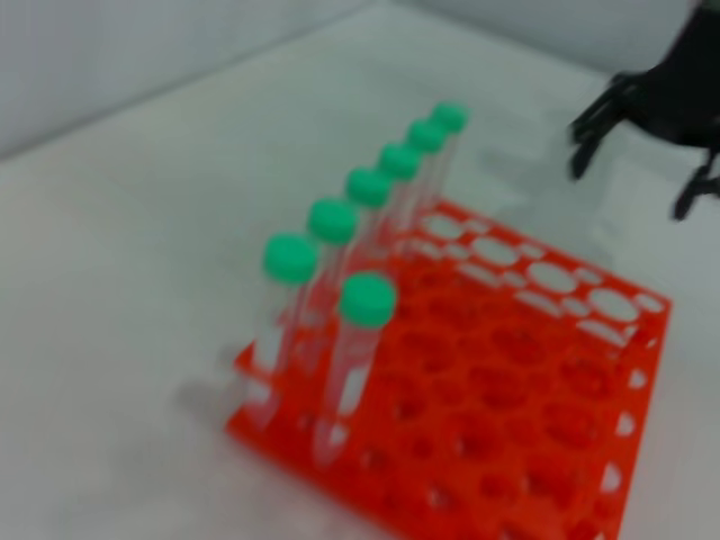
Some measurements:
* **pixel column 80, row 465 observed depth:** 30 cm.
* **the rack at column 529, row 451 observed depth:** 31 cm.
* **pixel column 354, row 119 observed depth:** 62 cm.
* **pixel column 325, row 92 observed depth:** 65 cm.
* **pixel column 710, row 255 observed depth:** 57 cm.
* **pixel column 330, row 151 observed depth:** 57 cm.
